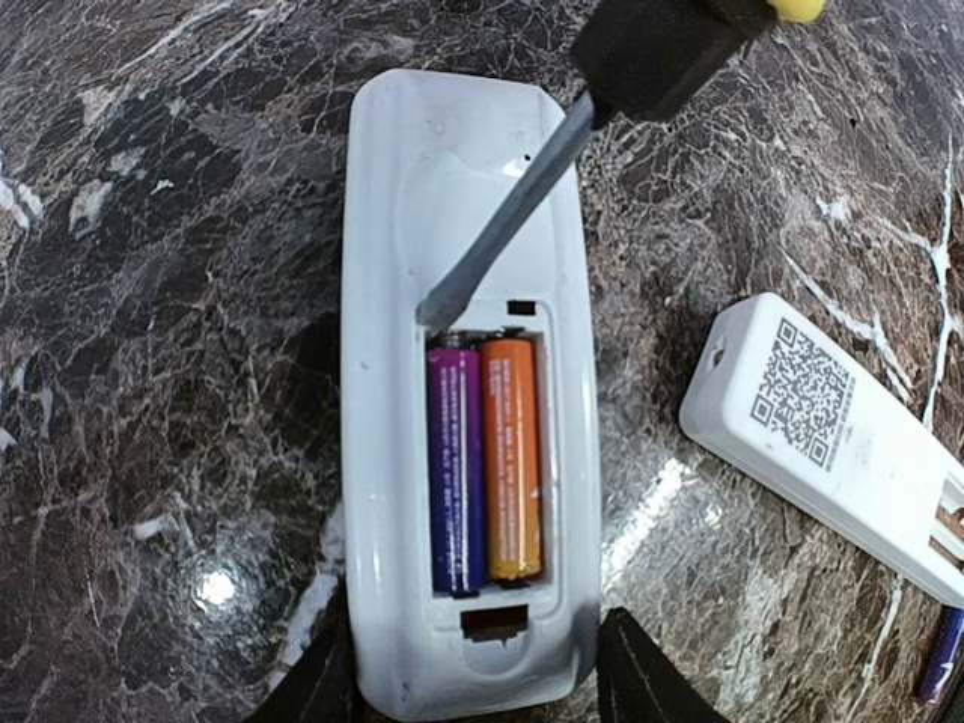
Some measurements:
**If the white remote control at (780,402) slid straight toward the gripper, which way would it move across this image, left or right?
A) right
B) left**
B

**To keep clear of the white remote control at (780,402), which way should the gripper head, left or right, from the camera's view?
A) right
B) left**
B

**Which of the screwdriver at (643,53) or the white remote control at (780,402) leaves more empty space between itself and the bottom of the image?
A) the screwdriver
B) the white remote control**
A

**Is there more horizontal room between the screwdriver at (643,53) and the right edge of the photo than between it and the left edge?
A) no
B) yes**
A

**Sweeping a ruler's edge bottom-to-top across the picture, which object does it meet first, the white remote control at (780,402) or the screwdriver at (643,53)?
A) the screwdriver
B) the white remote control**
B

